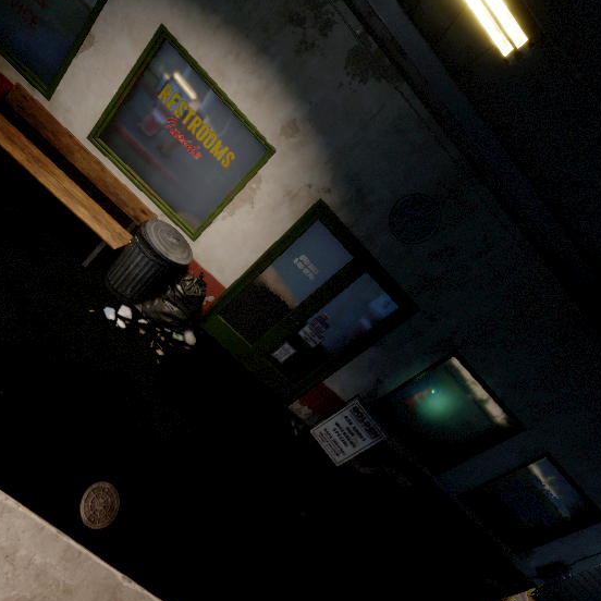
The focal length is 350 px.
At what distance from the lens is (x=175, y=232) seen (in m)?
4.41

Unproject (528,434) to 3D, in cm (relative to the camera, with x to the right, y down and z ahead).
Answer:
(337, 199, 515)

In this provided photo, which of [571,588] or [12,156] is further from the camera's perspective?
[571,588]

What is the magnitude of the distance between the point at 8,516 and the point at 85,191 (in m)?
3.77

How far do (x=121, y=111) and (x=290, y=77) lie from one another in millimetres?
2068

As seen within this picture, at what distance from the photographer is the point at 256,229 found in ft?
14.6

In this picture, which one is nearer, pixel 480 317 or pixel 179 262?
pixel 179 262

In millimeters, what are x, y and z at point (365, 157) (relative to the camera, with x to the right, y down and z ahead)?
(740, -1635, 3998)

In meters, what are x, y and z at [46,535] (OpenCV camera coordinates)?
(-1.64, 1.52, 2.24)

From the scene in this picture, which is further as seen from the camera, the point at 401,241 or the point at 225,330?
the point at 225,330

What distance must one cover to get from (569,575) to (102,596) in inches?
297

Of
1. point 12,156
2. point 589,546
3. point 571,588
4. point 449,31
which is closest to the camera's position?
point 449,31

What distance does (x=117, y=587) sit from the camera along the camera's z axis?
7.66ft

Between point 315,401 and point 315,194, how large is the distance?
10.0 ft

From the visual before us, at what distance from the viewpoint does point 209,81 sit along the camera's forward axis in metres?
3.87

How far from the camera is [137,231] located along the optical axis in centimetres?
400

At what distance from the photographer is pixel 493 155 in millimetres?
3666

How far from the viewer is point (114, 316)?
4.08 metres

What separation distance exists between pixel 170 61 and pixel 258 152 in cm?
135

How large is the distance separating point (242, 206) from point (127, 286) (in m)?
1.70

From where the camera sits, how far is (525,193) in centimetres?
377

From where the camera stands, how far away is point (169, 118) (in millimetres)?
4133

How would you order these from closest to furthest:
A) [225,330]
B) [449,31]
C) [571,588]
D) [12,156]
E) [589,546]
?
[449,31] → [12,156] → [225,330] → [589,546] → [571,588]
